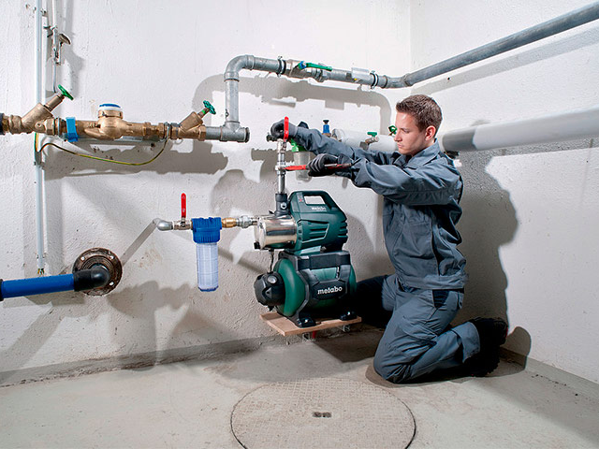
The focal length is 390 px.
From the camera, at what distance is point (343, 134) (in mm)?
1669

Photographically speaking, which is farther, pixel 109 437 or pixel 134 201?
pixel 134 201

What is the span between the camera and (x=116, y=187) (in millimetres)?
1460

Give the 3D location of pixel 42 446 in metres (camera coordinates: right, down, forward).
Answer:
(-0.68, 0.58, 1.02)

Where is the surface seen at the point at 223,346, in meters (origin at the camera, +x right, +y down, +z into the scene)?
(-0.32, 0.52, 1.66)

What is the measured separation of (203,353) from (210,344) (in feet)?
0.14

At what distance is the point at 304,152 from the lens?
1608 mm

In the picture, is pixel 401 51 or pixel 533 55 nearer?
pixel 533 55

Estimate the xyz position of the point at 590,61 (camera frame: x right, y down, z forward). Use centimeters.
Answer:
(98, -55, 135)

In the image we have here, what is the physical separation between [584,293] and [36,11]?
6.79 ft

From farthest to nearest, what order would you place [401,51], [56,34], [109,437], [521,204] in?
[401,51] → [521,204] → [56,34] → [109,437]

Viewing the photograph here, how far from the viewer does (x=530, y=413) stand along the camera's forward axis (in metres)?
1.23

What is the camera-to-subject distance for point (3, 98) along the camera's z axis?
4.25 feet

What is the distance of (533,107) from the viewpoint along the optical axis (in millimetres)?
1518

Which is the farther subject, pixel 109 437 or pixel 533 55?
pixel 533 55

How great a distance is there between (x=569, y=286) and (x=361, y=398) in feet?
2.73

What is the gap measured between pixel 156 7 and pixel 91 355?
1.33m

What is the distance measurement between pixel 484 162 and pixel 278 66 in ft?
3.15

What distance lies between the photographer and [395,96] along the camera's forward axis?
2002mm

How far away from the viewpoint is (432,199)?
1.40 m

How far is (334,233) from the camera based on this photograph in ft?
5.07

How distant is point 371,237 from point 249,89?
0.90m

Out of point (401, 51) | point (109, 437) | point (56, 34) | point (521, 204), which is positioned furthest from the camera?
point (401, 51)
